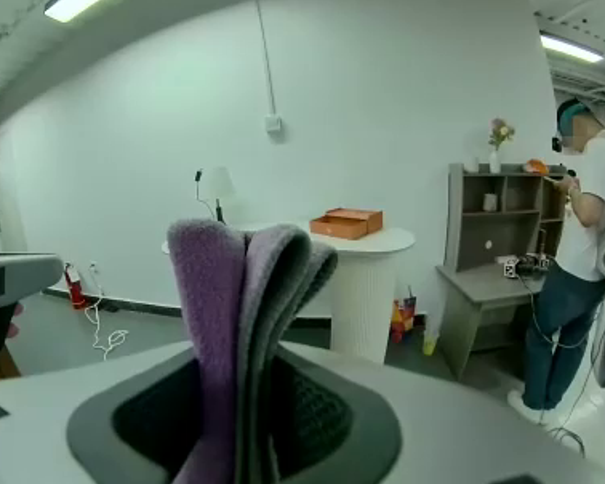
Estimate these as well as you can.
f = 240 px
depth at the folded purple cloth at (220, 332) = 0.3 ft.
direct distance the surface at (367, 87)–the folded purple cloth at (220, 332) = 5.0 ft.
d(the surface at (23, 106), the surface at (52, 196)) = 3.9 ft.
